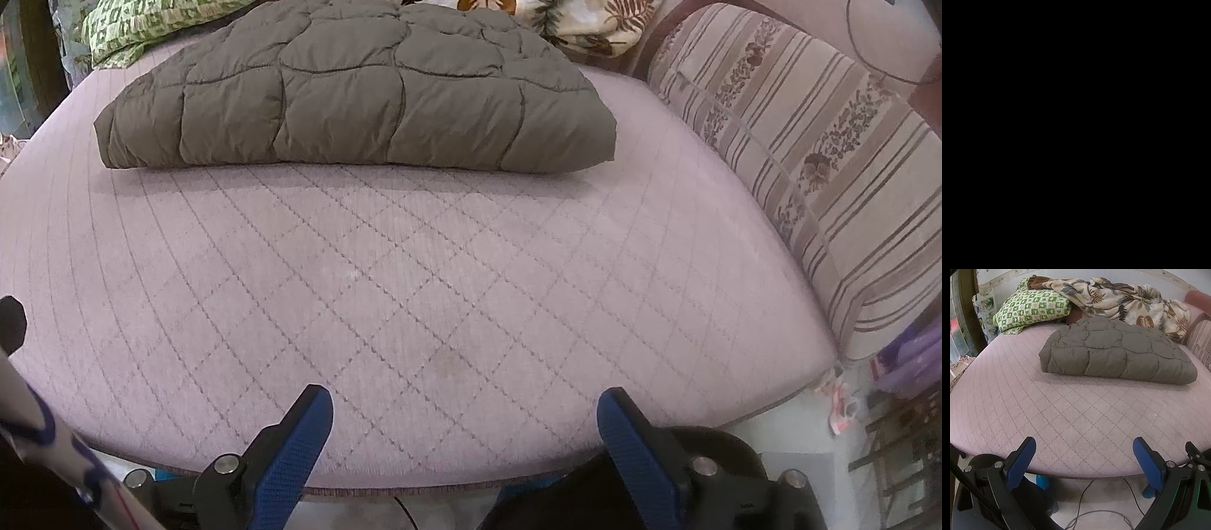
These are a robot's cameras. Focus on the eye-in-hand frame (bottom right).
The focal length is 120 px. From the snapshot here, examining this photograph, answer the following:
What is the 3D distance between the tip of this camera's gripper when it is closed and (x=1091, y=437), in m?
0.12

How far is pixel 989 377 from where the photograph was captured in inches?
14.67

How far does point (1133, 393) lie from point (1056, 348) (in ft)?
0.78

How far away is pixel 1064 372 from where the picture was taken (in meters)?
0.33

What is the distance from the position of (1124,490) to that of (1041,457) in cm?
51.4

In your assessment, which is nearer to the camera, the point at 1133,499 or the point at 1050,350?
the point at 1050,350

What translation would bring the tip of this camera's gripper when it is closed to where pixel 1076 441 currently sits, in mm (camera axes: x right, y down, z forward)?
(-13, 45, 108)

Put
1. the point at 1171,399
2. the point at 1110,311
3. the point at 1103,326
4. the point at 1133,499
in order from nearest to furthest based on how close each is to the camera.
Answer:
the point at 1171,399
the point at 1103,326
the point at 1133,499
the point at 1110,311

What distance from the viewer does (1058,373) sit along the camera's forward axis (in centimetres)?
36.5

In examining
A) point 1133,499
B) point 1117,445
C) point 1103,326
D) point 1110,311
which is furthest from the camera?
point 1110,311

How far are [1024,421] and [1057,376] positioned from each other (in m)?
0.17

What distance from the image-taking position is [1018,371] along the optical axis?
1.238 ft

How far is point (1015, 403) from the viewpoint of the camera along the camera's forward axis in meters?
0.29

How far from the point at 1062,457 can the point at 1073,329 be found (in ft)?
1.28

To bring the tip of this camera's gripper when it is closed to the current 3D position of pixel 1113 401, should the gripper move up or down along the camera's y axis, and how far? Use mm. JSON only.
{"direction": "up", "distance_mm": 34}

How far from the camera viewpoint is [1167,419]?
257mm

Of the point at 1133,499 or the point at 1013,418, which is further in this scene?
the point at 1133,499

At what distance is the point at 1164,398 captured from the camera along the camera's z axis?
303 millimetres

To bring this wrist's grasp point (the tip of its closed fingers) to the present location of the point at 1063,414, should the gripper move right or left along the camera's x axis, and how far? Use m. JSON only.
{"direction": "left", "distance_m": 0.043}

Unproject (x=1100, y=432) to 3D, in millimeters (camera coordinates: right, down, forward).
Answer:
(41, 68, 246)

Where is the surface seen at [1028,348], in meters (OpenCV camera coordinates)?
(-0.233, -0.224, 0.483)

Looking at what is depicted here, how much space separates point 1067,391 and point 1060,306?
512 millimetres

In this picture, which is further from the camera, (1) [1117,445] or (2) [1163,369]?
(2) [1163,369]

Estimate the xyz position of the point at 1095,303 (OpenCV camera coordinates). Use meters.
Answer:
(0.079, -0.548, 0.548)

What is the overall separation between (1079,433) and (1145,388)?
0.23 meters

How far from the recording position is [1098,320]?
1.310 feet

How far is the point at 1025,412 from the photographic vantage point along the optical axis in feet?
0.90
